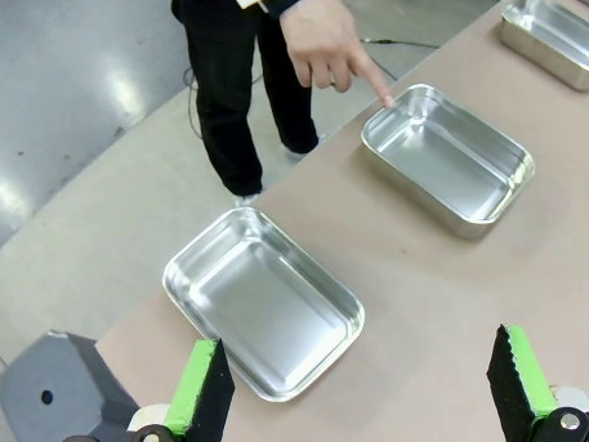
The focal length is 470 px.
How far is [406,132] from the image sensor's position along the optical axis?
57.1 centimetres

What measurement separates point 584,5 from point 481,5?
57.72 inches

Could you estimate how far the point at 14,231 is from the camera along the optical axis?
1620mm

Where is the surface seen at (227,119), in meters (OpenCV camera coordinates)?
(-0.176, -0.264, 1.190)

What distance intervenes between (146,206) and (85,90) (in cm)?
75.2

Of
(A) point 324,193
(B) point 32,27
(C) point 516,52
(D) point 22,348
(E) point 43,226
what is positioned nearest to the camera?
(A) point 324,193

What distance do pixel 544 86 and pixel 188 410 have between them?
2.238 feet

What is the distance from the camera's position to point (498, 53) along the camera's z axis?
64.3cm

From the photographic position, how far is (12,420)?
2.796 ft

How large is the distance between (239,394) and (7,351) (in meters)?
1.388

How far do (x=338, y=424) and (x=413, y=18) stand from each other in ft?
6.405

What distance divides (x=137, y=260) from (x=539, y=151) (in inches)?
51.60

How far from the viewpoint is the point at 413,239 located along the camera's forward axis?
509 millimetres

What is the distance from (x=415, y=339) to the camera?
17.96 inches

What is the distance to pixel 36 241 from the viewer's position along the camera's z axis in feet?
5.221

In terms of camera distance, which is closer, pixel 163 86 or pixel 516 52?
pixel 516 52

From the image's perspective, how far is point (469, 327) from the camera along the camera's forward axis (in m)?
0.455

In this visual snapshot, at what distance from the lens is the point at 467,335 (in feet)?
1.480

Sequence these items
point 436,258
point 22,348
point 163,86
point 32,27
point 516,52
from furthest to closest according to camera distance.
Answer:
1. point 32,27
2. point 163,86
3. point 22,348
4. point 516,52
5. point 436,258

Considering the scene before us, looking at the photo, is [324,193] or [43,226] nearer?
[324,193]

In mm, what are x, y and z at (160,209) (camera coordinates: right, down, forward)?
(-473, -41, 1604)

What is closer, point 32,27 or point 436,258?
point 436,258

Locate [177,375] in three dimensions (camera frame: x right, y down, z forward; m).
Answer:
(-0.124, 0.160, 0.460)
